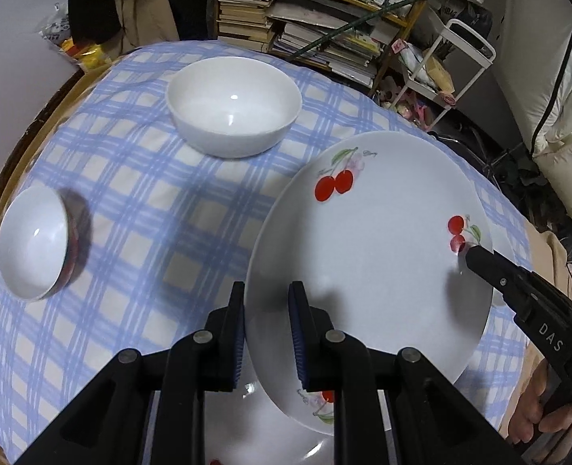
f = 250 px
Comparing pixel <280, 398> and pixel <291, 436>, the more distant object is pixel <291, 436>.
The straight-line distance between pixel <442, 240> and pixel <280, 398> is 15.5 centimeters.
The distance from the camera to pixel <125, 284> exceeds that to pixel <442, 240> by 2.6 centimeters.
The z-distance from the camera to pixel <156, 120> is 24.5 centimeters.
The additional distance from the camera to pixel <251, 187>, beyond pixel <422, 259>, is 8.6 centimeters.
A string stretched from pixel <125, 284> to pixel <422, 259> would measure 24.7 centimeters.
